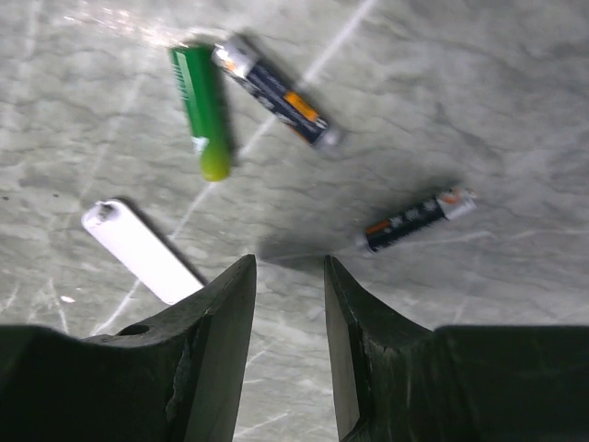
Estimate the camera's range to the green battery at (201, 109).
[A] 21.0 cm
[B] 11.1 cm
B
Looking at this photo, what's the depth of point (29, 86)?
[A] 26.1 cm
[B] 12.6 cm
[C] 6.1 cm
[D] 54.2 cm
B
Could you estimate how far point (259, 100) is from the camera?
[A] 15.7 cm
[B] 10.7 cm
B
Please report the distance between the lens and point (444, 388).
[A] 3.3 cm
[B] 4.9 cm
A
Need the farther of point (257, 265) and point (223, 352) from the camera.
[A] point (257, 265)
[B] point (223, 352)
A
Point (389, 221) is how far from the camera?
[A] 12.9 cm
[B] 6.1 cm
A
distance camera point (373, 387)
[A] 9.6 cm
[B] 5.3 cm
B
